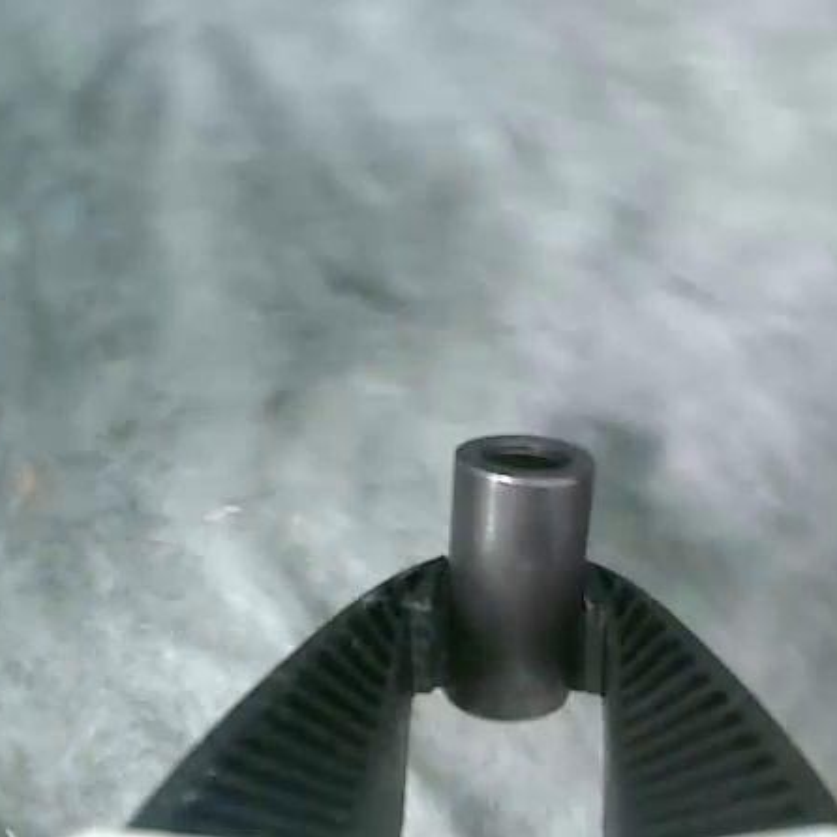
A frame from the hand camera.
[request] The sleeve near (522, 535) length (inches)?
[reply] 1.6 inches
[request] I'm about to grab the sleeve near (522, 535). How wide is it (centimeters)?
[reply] 1.8 centimeters
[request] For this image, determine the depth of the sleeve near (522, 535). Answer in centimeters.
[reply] 11.3 centimeters
